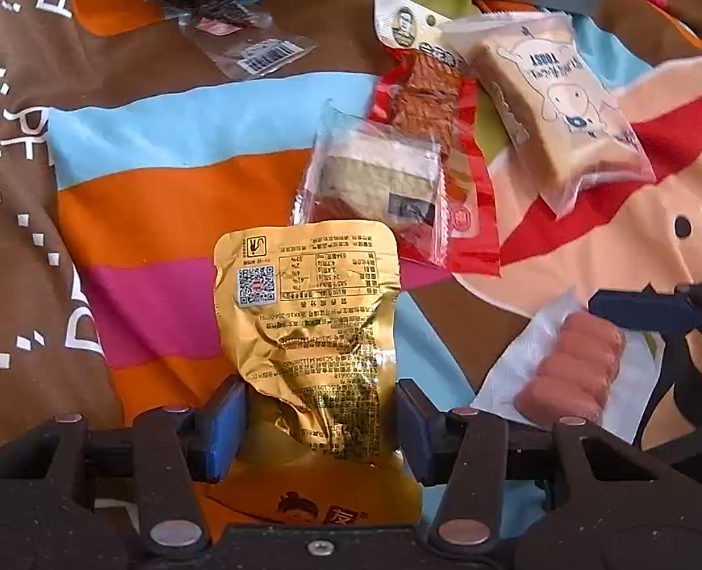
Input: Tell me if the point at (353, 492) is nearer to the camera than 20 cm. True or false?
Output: True
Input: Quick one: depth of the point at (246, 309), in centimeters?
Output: 15.4 cm or so.
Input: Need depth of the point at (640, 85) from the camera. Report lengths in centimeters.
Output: Roughly 30.7 cm.
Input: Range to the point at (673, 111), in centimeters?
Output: Estimated at 29.1 cm.
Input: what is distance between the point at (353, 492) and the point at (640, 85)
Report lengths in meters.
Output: Just about 0.351 m.
